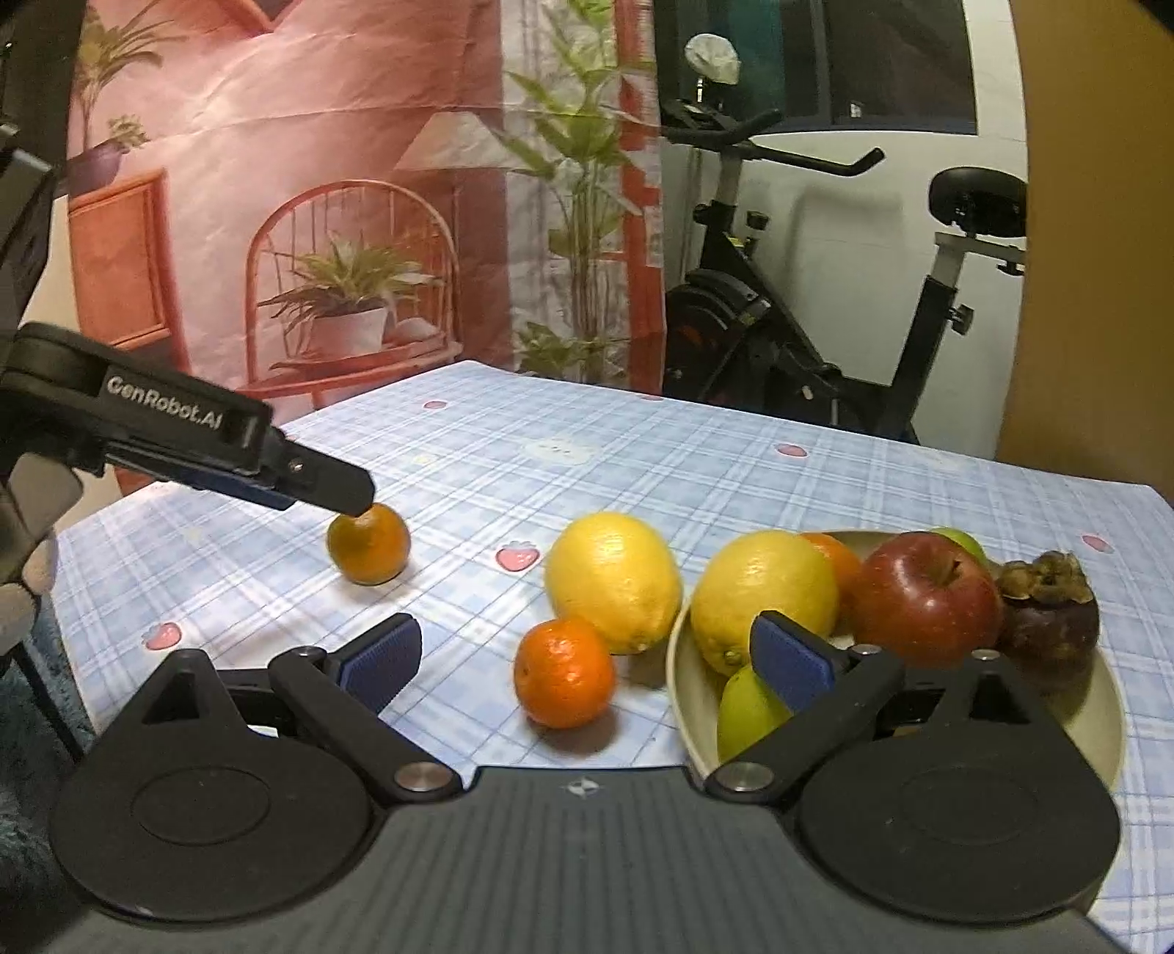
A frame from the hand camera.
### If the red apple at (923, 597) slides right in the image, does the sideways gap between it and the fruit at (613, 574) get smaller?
no

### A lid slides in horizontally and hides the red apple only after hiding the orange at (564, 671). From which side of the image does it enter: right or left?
left

